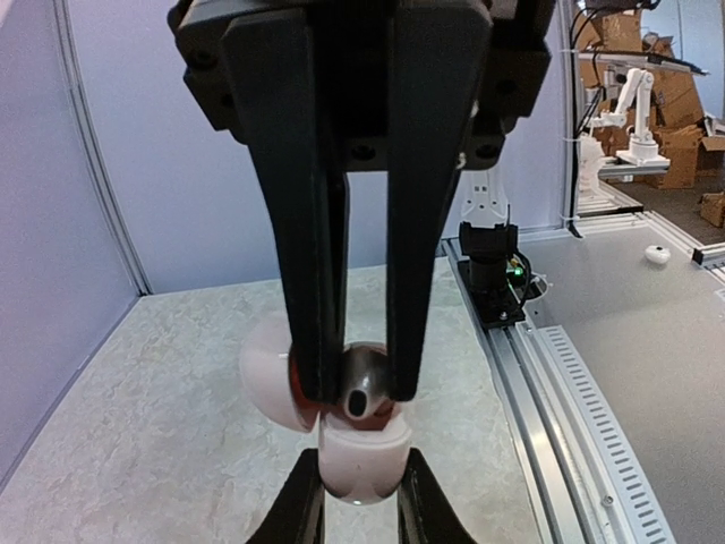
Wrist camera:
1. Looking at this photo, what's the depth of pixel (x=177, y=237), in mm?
819 millimetres
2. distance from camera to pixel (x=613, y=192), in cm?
92.0 centimetres
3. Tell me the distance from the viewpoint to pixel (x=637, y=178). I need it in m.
1.038 metres
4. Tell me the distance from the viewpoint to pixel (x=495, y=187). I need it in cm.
48.5 centimetres
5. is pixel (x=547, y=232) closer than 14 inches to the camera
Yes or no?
no
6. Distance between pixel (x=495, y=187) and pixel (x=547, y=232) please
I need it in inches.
14.1 inches
